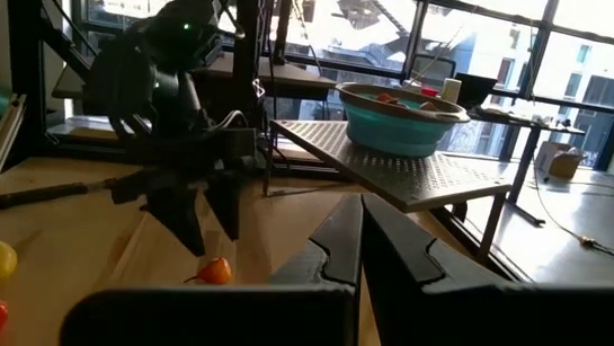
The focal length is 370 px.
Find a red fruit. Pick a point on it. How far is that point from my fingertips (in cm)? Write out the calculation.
Where the fingertips would meet: at (366, 205), depth ≈ 10.9 cm
Red fruit: at (214, 273), depth ≈ 40.0 cm
Forward = object depth − fingertip depth = 40.0 − 10.9 = 29.1 cm
Right of the fingertips ≈ -13.8 cm
Down from the fingertips ≈ 12.4 cm
Distance = √(forward² + right² + down²) = √(29.1² + (-13.8)² + 12.4²) = 34.5 cm
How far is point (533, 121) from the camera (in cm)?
265.7
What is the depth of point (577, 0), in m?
3.839
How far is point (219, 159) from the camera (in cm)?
41.6
